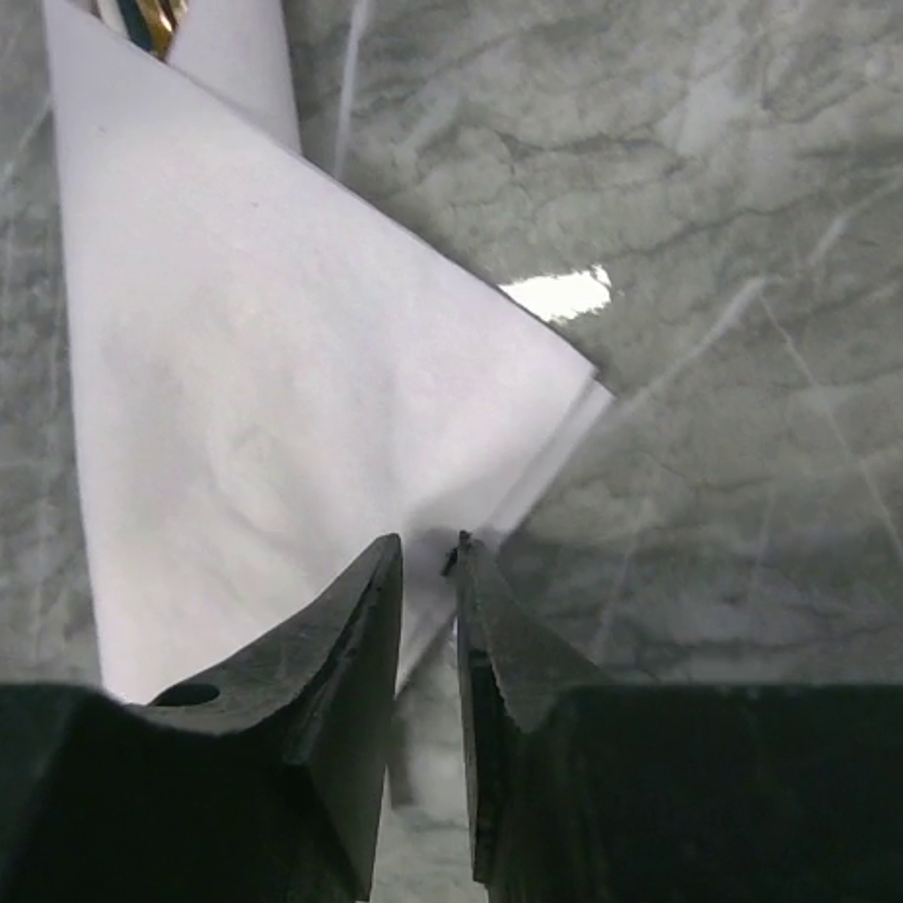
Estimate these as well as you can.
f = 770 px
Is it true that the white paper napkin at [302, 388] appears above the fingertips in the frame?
Yes.
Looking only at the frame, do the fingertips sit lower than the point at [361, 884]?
No.
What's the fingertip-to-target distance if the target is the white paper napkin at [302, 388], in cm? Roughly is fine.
It's 4 cm.
